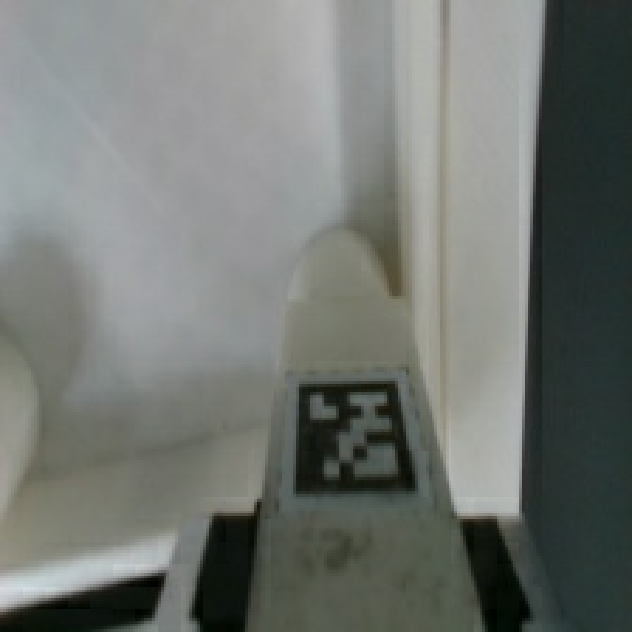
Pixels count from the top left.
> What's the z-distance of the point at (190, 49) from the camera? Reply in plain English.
Approximately 12.0cm.
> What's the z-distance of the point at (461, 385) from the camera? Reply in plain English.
Approximately 11.6cm.
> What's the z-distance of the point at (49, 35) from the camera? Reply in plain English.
Approximately 11.9cm.
